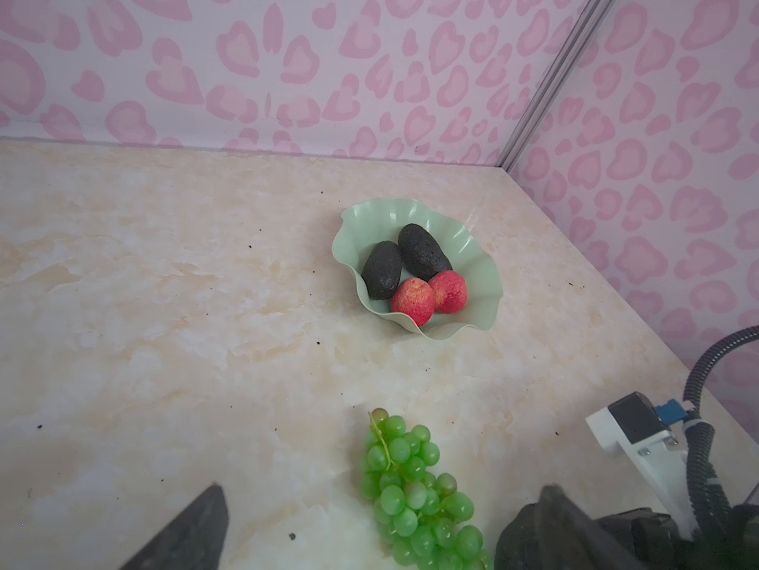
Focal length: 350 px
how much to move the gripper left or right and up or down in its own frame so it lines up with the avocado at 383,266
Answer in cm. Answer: 0.8 cm right and 6.1 cm down.
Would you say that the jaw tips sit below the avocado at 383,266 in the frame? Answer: Yes.
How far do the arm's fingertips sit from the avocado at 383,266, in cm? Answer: Approximately 34.3 cm.
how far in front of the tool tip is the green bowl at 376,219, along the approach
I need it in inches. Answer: 16.3 in forward.
